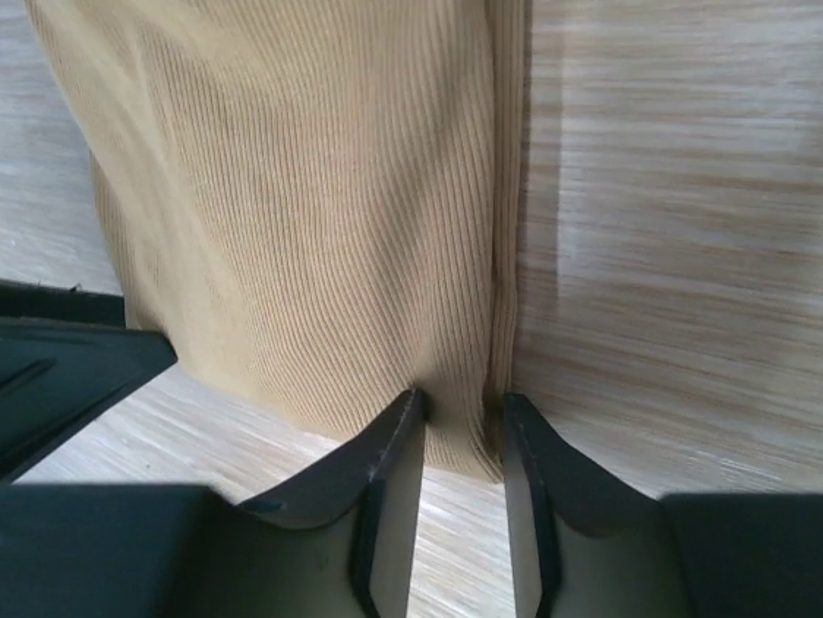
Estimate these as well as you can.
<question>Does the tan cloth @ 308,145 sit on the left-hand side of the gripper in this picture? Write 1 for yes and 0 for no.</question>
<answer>1</answer>
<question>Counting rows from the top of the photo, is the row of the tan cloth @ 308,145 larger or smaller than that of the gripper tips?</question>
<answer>smaller</answer>
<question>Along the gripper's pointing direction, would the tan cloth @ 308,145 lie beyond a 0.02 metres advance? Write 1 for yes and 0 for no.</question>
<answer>1</answer>
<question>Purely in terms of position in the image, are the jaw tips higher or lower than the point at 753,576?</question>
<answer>higher</answer>
